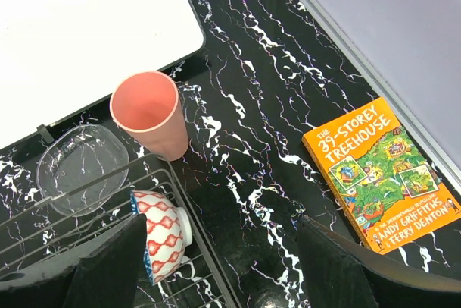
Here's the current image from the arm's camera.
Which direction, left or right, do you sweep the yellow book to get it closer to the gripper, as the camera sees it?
left

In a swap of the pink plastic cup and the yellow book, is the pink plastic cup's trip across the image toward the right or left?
right

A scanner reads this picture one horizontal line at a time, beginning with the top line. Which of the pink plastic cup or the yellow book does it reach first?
the pink plastic cup

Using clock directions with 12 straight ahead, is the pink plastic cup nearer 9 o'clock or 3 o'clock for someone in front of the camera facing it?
3 o'clock

